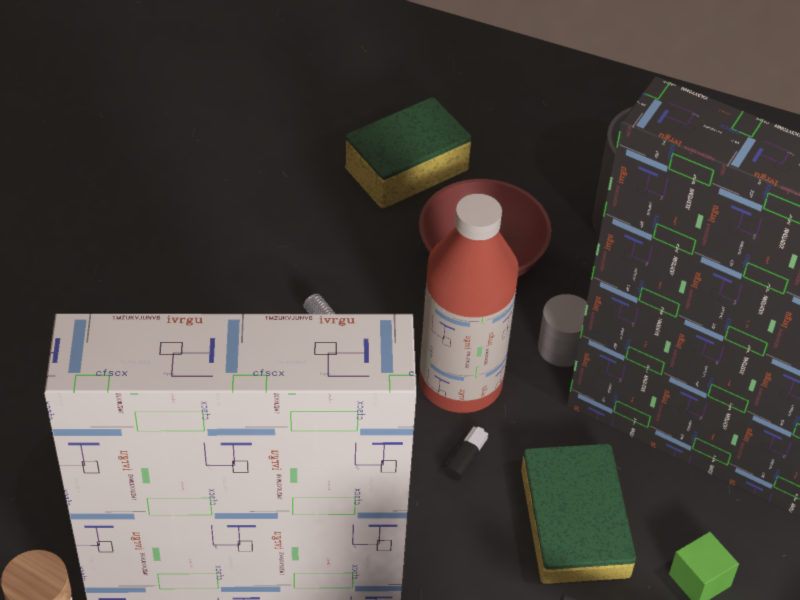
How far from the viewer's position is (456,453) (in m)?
1.18

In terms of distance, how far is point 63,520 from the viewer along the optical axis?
114.4 centimetres

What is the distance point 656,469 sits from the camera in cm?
119.0

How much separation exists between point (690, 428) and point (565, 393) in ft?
0.35

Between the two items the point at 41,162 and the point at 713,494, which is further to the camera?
the point at 41,162

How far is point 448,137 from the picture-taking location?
52.96 inches

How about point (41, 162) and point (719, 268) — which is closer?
point (719, 268)

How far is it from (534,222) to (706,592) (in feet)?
1.11

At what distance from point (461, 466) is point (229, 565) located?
0.23 metres

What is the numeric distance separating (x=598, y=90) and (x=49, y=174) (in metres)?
0.47

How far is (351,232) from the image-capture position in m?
1.33

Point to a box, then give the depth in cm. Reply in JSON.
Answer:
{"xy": [235, 453], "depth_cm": 91.1}

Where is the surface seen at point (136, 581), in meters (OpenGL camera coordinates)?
(-0.160, -0.171, -1.010)

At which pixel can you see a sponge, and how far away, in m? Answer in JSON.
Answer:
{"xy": [577, 514], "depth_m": 1.133}

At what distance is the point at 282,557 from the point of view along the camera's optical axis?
994mm

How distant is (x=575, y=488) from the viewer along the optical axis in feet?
3.76

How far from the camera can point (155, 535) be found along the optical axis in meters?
0.97

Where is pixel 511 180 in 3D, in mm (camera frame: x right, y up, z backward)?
(92, 98, -1372)

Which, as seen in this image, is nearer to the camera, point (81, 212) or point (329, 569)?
point (329, 569)
